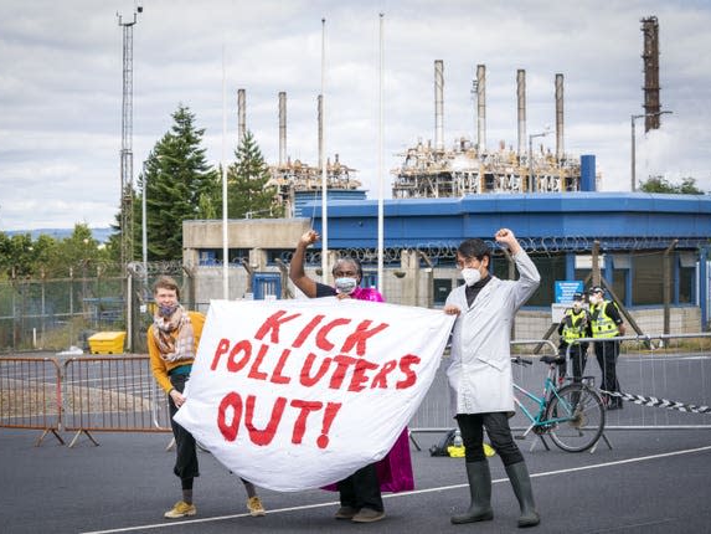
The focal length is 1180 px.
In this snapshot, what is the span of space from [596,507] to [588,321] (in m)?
8.55

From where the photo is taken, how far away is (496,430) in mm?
8247

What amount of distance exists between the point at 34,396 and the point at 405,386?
50.3 ft

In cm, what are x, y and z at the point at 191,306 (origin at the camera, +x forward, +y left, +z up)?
(3317, 461, -110)

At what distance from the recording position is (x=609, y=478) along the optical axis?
427 inches

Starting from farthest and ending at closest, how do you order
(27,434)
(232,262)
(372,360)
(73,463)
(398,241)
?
1. (232,262)
2. (398,241)
3. (27,434)
4. (73,463)
5. (372,360)

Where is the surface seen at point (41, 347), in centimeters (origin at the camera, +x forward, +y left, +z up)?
(3682, 981, -250)

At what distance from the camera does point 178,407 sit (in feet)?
29.7

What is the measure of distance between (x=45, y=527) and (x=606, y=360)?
29.9ft

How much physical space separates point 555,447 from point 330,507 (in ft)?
15.1

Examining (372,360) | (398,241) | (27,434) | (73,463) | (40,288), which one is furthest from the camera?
(398,241)

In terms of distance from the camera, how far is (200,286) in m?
51.6

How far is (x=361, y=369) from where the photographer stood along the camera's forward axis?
27.9 ft

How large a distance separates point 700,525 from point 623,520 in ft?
1.76

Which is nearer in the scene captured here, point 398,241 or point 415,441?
point 415,441

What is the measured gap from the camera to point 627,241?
138 ft

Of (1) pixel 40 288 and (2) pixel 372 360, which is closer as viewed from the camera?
(2) pixel 372 360

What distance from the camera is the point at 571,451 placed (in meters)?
13.0

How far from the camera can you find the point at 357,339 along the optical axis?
8595 mm

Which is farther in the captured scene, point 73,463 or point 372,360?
point 73,463

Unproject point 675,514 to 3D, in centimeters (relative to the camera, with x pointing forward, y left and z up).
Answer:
(891, -241, -186)

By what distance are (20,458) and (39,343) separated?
78.4 feet

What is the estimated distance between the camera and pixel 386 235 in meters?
48.1
